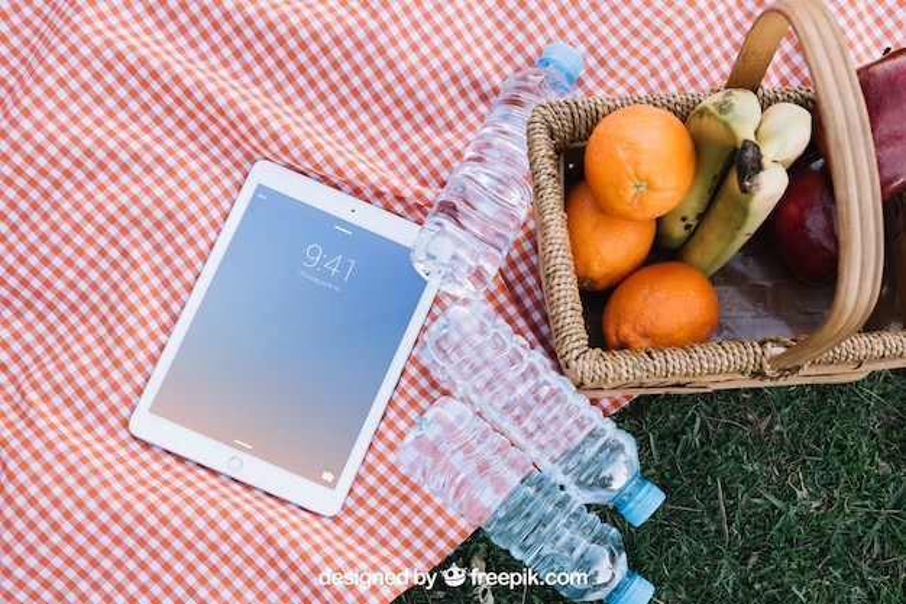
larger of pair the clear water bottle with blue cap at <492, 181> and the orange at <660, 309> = clear water bottle with blue cap
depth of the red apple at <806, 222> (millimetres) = 938
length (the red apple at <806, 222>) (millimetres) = 90
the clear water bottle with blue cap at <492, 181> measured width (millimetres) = 62
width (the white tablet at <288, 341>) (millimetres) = 170
